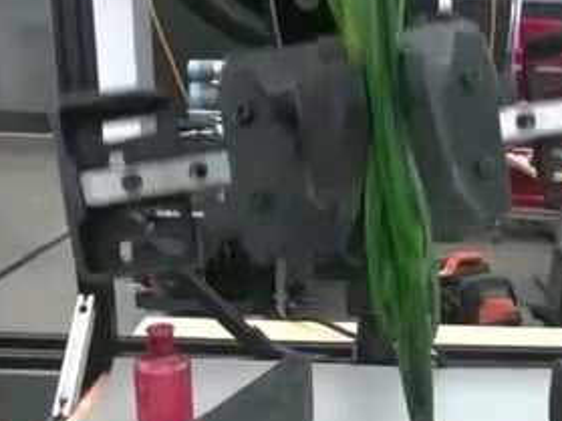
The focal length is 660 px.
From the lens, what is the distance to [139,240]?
207 millimetres

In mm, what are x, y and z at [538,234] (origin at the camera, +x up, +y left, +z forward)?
(-168, -1854, 4488)

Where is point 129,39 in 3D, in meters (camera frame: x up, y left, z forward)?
(1.258, 1.094, 5.163)

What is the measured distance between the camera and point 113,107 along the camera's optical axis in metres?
0.200

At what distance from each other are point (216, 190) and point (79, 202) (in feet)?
0.137

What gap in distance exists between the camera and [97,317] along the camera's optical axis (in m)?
0.852

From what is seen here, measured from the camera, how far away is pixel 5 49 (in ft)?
16.290

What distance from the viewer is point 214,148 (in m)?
0.194

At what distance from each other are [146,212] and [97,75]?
0.646 metres

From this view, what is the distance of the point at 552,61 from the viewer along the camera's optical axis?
19.7 cm

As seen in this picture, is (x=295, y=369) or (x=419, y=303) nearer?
(x=295, y=369)

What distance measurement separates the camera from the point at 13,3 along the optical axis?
4.897 metres

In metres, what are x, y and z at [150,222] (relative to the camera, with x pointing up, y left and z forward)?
(-0.004, 0.039, 0.205)

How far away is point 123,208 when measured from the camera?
0.666ft

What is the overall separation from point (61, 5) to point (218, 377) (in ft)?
1.524

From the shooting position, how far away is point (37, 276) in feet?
12.064

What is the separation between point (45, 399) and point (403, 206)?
2.633 feet

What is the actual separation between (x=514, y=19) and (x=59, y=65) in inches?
170.46

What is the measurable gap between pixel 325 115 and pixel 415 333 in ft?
0.160
